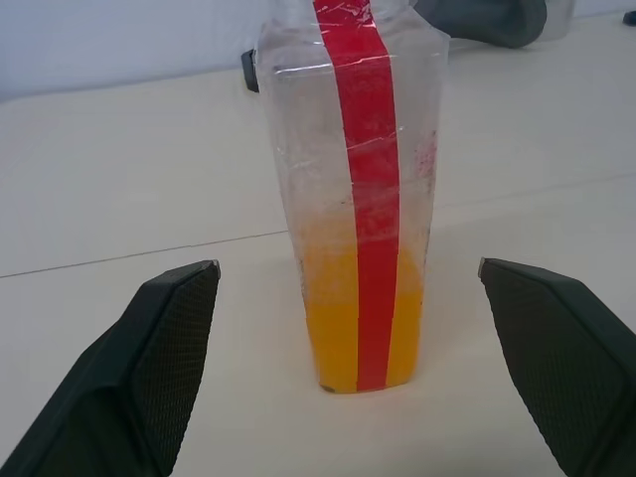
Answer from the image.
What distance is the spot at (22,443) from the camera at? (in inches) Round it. The distance from the camera to the spot at (22,443) is 2in.
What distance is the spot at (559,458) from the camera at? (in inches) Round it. The distance from the camera to the spot at (559,458) is 3in.
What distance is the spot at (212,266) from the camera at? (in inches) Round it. The distance from the camera to the spot at (212,266) is 4in.
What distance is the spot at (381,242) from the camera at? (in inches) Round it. The distance from the camera to the spot at (381,242) is 5in.
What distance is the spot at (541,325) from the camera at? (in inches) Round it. The distance from the camera to the spot at (541,325) is 3in.
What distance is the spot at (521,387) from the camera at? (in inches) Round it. The distance from the camera to the spot at (521,387) is 3in.
